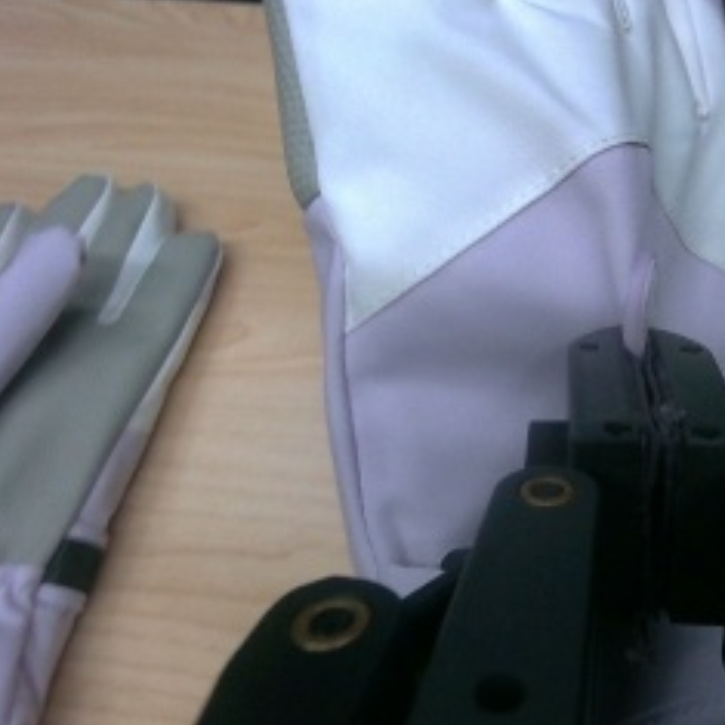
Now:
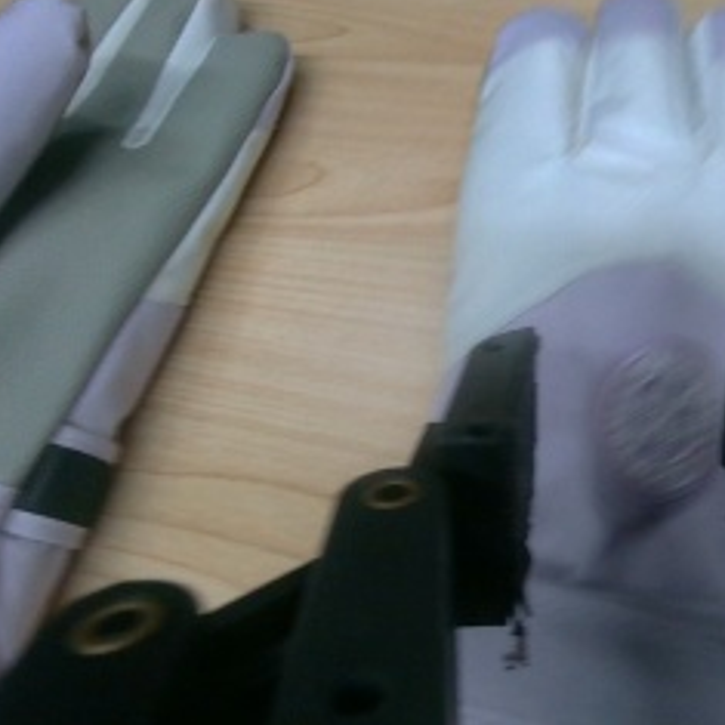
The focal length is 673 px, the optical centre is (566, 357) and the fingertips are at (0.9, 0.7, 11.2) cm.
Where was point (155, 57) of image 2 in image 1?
[117, 253]
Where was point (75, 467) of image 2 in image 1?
[82, 552]
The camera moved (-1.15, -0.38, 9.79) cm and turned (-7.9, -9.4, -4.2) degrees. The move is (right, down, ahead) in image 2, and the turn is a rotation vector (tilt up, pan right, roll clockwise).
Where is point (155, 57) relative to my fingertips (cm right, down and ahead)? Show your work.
Match in image 1: (117, 253)
Lens distortion: small
With the camera's turn undone = (117, 253) rotated by (7.9, 9.4, 4.2) degrees = (262, 142)
Parallax in x = 262 - 155 = 107 px
Pixels from centre = 262 - 566 = -304 px
Depth = (focal length · move right - pixels from centre · move ahead) / parallax = (673 · (-1.15) - (-304) · 9.79) / 107 = (-773.95 - (-2976.16)) / 107 = 2202.21 / 107 = 20.6 cm
Right of the camera ≈ -12.7 cm
Down from the camera ≈ -9.3 cm
From the fingertips = (right, down, depth) - fingertips = (-12.7, -9.3, 20.6) - (0.9, 0.7, 11.2) = (-13.6, -10.0, 9.4) cm
Between the fingers? no
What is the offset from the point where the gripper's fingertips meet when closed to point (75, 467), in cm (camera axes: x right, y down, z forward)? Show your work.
Match in image 1: (82, 552)
Lens distortion: small
With the camera's turn undone = (82, 552) rotated by (7.9, 9.4, 4.2) degrees = (234, 414)
Parallax in x = 234 - 75 = 159 px
Pixels from centre = 234 - 566 = -332 px
Depth = (focal length · move right - pixels from centre · move ahead) / parallax = (673 · (-1.15) - (-332) · 9.79) / 159 = (-773.95 - (-3250.28)) / 159 = 2476.33 / 159 = 15.6 cm
Right of the camera = (x - centre x) · depth / focal length = (75 - 566) · 15.6 / 673 = -11.4 cm
Down from the camera = (y - centre y) · depth / focal length = (467 - 357) · 15.6 / 673 = 2.5 cm
From the fingertips = (right, down, depth) - fingertips = (-11.4, 2.5, 15.6) - (0.9, 0.7, 11.2) = (-12.3, 1.8, 4.4) cm
Between the fingers? no
